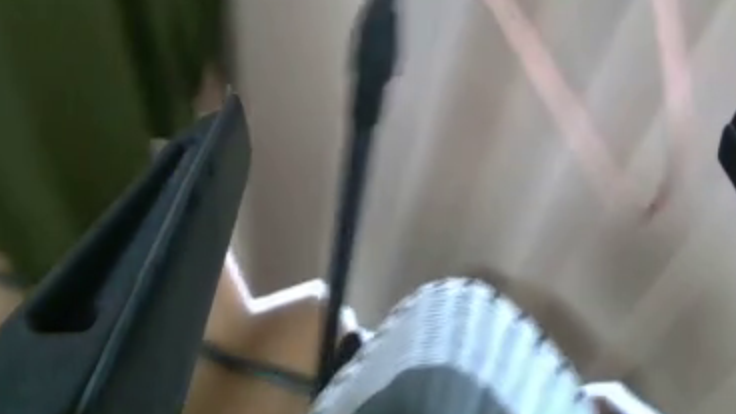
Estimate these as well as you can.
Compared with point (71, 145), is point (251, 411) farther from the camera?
yes
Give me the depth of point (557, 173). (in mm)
841 mm
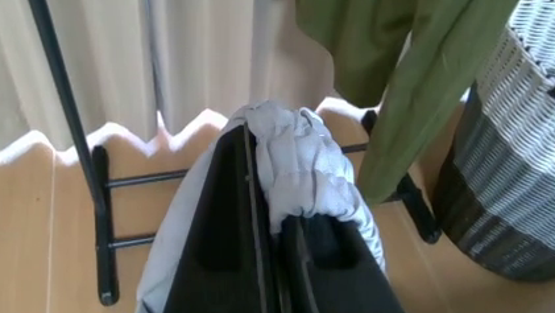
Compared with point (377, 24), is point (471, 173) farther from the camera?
yes
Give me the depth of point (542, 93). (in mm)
753 mm
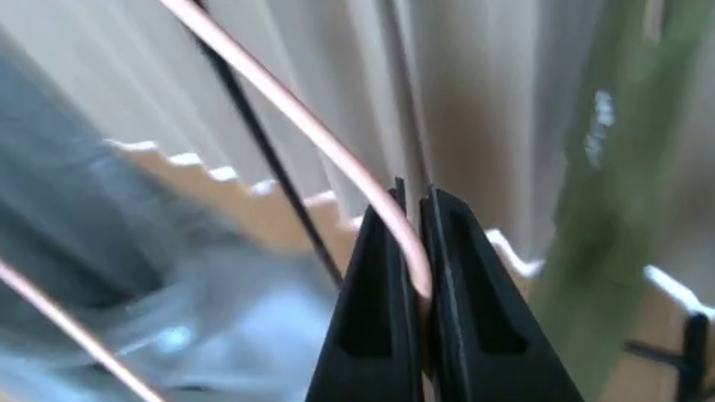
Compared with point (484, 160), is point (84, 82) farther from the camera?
yes
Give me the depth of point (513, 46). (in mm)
679 mm
